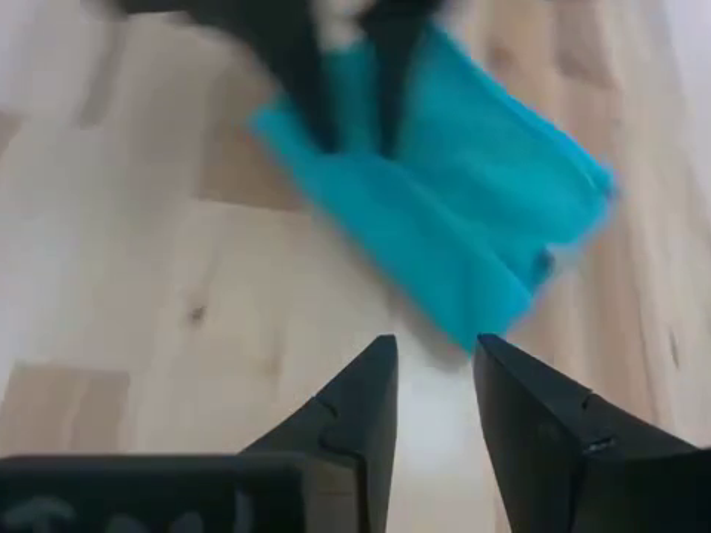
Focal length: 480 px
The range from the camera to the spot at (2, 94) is 23.1 cm.
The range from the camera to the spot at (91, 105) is 23.7 cm.
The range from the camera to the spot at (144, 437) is 18.2 cm.
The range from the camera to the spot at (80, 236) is 21.1 cm.
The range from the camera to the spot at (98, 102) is 23.9 cm.
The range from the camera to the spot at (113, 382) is 18.8 cm.
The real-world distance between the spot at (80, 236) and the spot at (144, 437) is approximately 9.0 cm.
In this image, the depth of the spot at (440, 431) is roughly 19.7 cm.
